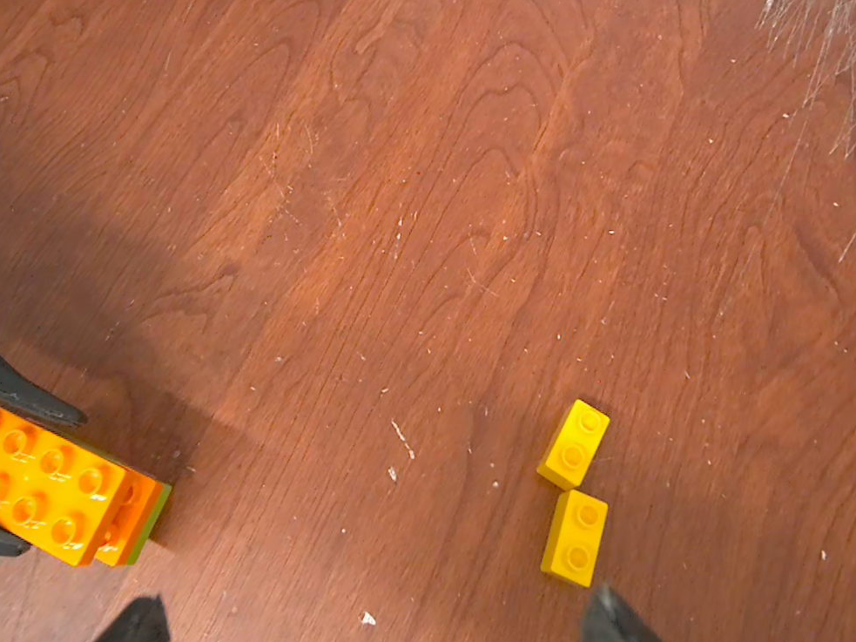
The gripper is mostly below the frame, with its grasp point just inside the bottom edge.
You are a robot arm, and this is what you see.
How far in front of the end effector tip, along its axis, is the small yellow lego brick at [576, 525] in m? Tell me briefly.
I'd say 0.112 m.
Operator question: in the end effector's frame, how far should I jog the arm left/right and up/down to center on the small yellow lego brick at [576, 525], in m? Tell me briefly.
Shift 0.079 m to the right and 0.096 m down.
